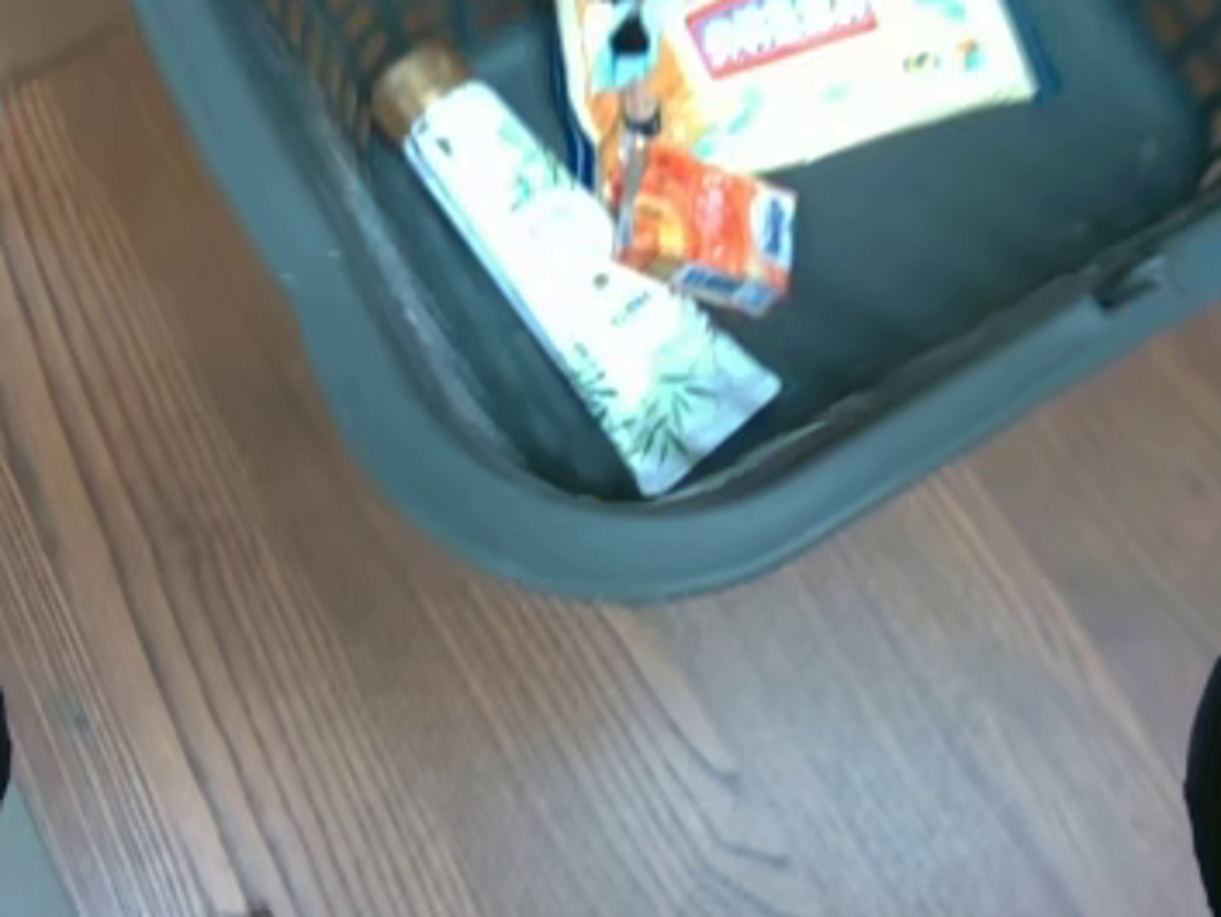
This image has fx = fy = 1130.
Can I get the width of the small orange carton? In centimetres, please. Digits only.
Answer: 7.2
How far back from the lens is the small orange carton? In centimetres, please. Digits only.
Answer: 47.3
